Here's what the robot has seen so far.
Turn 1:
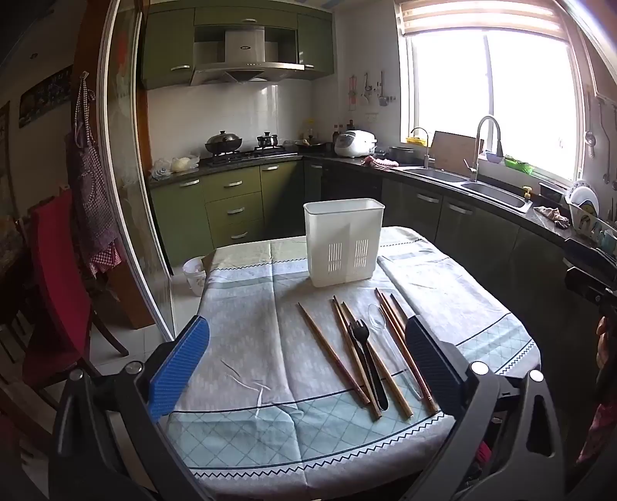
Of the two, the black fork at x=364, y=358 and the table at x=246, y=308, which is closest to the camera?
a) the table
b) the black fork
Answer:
b
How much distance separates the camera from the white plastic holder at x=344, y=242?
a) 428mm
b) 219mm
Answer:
a
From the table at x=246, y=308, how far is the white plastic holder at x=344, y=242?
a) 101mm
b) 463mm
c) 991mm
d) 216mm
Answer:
d
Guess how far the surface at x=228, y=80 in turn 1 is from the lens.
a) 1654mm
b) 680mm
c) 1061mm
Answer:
a
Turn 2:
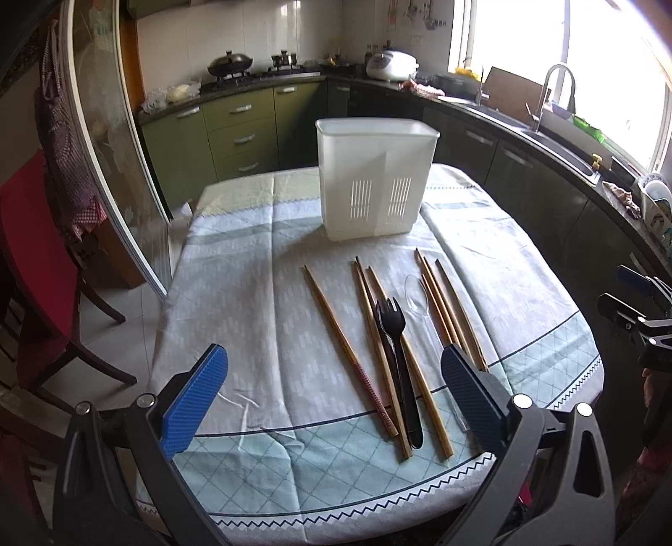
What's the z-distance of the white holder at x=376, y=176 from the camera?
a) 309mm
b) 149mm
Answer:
a
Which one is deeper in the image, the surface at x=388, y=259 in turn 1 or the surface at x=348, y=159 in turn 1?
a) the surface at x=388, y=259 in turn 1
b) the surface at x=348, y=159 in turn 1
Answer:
b
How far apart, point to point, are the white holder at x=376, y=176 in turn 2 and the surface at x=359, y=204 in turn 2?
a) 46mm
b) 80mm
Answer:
a
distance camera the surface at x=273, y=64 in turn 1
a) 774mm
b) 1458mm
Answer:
b
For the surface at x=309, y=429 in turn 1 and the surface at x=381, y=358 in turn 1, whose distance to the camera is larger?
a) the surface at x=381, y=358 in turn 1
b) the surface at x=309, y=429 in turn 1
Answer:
a
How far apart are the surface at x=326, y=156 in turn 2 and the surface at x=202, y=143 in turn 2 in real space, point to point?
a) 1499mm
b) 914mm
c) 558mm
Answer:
a
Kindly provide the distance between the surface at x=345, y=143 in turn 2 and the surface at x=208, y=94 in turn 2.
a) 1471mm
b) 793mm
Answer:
a
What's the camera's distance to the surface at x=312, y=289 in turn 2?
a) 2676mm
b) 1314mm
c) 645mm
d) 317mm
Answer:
d
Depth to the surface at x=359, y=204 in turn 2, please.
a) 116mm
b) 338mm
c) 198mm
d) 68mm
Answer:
b
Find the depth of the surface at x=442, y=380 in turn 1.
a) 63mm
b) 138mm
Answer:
a
